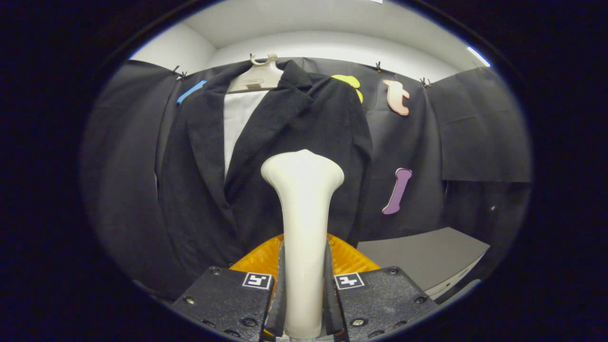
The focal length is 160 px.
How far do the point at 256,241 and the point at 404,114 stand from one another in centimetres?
92.6

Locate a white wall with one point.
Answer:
[332, 48]

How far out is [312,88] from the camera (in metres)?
0.239

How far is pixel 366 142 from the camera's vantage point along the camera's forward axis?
249 millimetres

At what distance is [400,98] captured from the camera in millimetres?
661

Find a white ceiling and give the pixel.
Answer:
(308, 19)

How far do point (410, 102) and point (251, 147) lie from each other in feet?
3.129

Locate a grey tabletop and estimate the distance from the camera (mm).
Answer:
[422,257], 304 mm

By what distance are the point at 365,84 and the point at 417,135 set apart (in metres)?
0.444

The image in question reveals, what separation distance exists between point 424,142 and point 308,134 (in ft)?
2.807

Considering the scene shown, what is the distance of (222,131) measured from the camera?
8.51 inches

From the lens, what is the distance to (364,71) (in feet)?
2.157

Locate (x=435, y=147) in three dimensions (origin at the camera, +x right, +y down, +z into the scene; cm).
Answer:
(76.4, -20.4, 68.0)

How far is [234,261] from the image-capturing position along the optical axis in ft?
0.675

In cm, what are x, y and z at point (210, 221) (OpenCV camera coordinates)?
(-16.1, 8.4, 21.1)

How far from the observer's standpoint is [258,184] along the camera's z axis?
0.706ft

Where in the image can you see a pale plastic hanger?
(259, 76)

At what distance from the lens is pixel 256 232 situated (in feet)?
0.707

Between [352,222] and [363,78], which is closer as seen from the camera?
[352,222]

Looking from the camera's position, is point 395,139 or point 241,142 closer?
point 241,142

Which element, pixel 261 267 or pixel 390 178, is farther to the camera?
pixel 390 178
